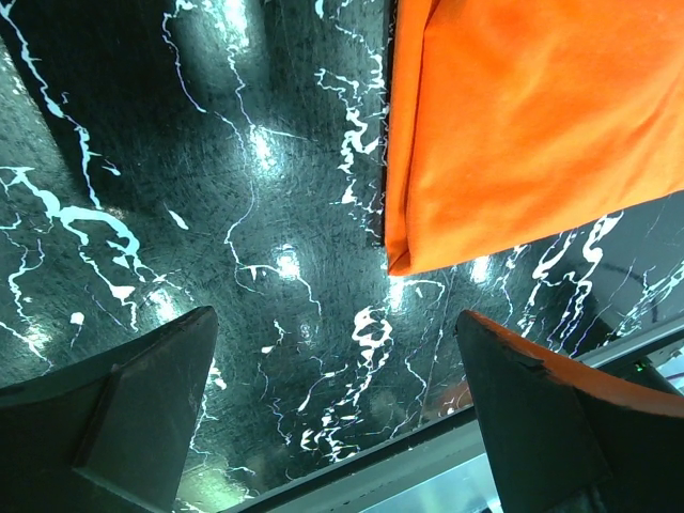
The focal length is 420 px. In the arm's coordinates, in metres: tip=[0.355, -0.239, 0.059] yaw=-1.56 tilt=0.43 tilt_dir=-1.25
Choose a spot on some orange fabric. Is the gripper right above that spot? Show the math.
Orange fabric: pixel (538, 111)
Going straight down, the gripper lands at: (297, 240)
Error right in the picture: about 0.097 m
Error up in the picture: about 0.050 m
Picture right, in the arm's axes = (cos(yaw), sin(yaw)) = (cos(-1.56), sin(-1.56)) = (0.011, -1.000)
Picture up, in the arm's axes = (-sin(yaw), cos(yaw)) = (1.000, 0.011)
Move = error right * picture right + error up * picture up = 0.097 * (0.011, -1.000) + 0.050 * (1.000, 0.011) = (0.051, -0.096) m
Goal = tip + move = (0.355, -0.239) + (0.051, -0.096) = (0.406, -0.335) m
Length of the move = sqrt(0.051^2 + (-0.096)^2) = 0.109 m
Lined up (within 0.02 m)? 0.109 >= 0.02, so no
